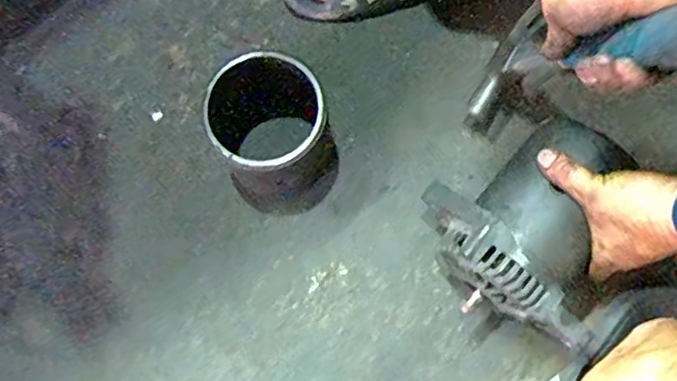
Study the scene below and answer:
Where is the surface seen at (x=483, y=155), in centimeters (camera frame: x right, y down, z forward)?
(15.1, -3.6, 62.6)

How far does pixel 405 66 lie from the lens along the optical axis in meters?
0.663

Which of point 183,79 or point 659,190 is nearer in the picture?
point 659,190

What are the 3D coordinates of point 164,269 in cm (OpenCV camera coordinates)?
(-18.1, 8.2, 62.5)

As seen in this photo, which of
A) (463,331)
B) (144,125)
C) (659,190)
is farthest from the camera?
(144,125)

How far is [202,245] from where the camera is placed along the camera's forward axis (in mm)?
635

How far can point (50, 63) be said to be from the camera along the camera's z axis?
665mm

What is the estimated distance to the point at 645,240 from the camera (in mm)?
459

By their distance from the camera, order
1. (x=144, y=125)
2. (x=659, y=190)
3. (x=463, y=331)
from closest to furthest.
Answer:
(x=659, y=190) → (x=463, y=331) → (x=144, y=125)

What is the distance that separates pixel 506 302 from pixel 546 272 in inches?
1.65

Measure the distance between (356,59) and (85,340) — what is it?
16.02 inches

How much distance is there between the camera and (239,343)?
1.997 ft

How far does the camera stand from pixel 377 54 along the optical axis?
667 mm

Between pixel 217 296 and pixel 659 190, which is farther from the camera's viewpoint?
pixel 217 296

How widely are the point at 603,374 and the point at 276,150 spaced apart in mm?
381

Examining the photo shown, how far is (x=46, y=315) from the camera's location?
0.604 metres

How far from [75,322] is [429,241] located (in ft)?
1.202

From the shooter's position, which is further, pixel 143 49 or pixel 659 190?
pixel 143 49

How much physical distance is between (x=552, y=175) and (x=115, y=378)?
1.493 feet

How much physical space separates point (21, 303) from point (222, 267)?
8.00 inches

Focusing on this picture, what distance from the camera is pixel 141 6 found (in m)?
0.686

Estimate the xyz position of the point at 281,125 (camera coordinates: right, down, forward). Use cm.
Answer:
(-6.2, -7.0, 64.6)

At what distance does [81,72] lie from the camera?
0.665m
